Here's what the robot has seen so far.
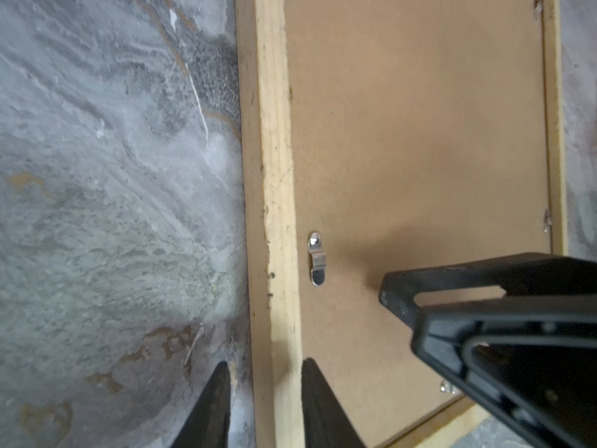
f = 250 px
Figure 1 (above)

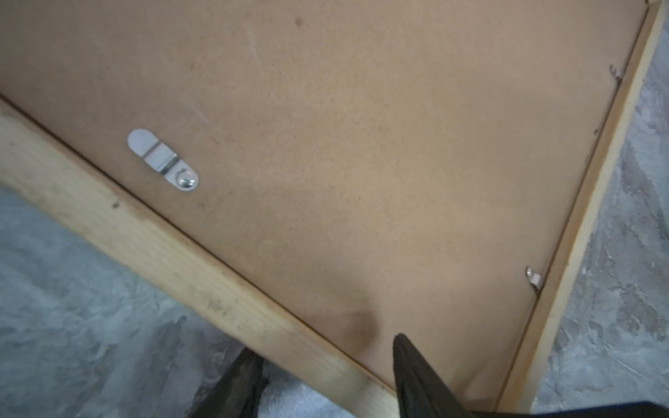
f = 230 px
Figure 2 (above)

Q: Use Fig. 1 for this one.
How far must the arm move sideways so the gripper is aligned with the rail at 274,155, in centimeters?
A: 0.5 cm to the right.
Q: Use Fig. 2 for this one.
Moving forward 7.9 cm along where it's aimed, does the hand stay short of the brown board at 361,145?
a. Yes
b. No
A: b
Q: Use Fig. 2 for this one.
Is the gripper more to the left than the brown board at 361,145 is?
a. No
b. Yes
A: b
